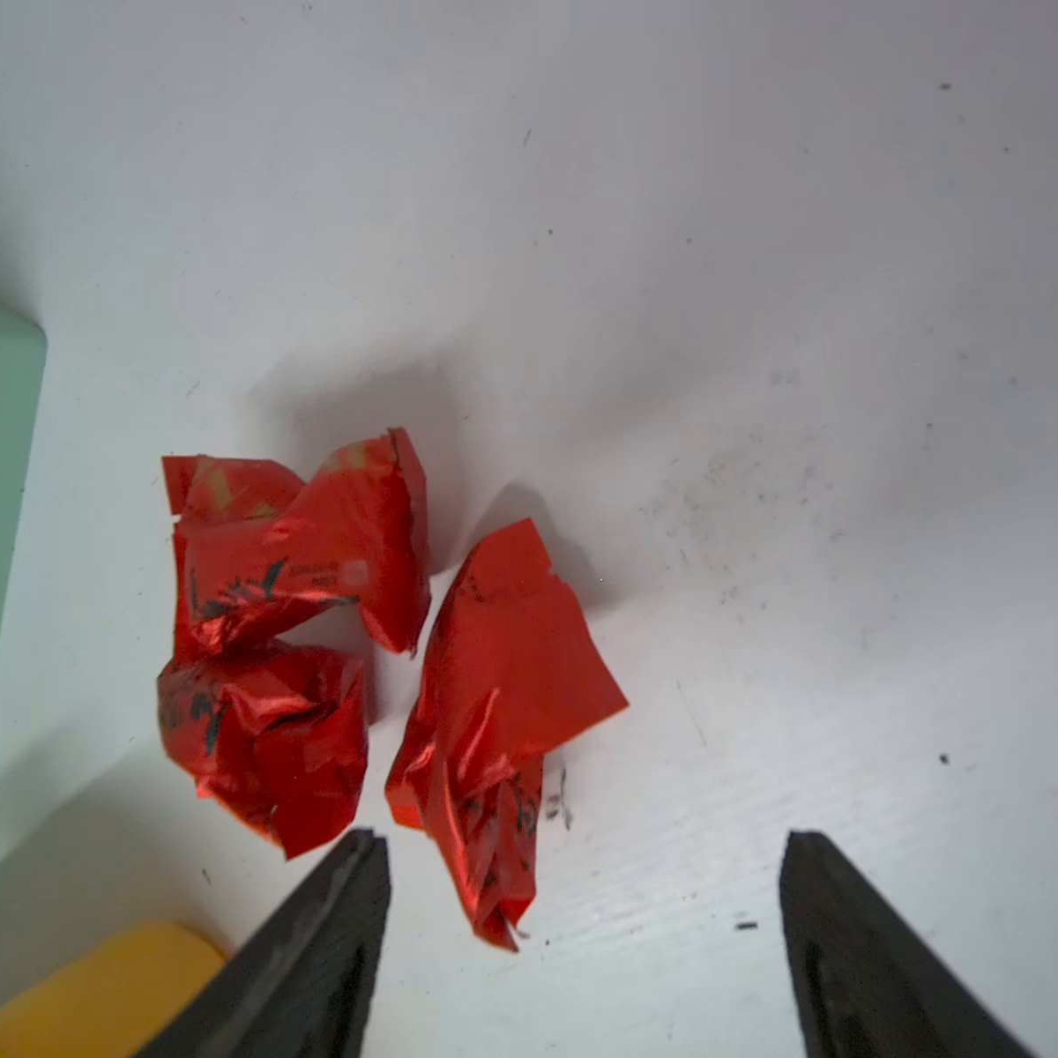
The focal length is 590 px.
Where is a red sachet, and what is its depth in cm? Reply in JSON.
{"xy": [287, 548], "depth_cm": 14.4}
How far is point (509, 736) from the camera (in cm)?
13.0
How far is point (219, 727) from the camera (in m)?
0.153
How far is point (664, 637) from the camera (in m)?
0.158
